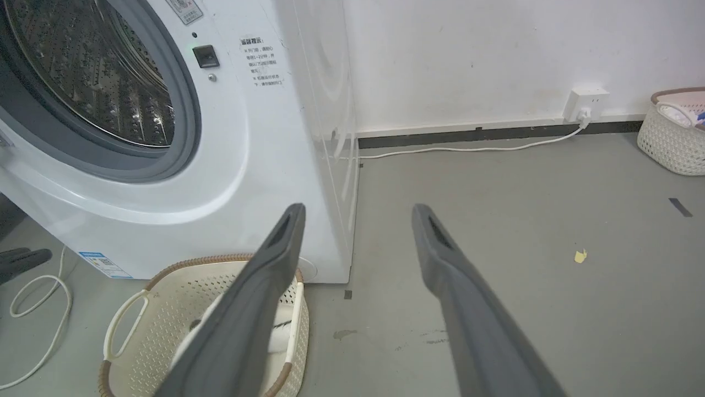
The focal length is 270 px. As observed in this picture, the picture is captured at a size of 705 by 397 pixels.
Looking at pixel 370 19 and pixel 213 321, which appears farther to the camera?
pixel 370 19

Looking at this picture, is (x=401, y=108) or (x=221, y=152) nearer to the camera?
(x=221, y=152)

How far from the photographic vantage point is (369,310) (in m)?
0.544

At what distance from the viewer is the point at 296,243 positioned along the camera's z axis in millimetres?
95

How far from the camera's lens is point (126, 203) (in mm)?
465

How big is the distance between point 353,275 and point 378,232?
136 millimetres

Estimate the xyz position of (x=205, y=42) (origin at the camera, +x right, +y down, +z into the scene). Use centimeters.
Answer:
(-15.0, -15.8, 27.7)

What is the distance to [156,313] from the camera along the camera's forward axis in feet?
1.559

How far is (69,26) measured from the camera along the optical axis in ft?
1.373

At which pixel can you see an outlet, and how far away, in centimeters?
[586,102], 75.0 centimeters

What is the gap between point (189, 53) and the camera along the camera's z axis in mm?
286

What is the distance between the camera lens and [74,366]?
0.529m

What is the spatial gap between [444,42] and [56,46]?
807mm

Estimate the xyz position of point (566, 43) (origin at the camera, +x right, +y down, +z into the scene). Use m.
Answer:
(0.573, -0.399, 0.684)

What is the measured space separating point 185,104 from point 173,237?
0.281 metres

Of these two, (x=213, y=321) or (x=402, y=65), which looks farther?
(x=402, y=65)

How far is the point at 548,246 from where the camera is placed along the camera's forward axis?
59.3 centimetres

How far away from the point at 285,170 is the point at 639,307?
68.9 cm
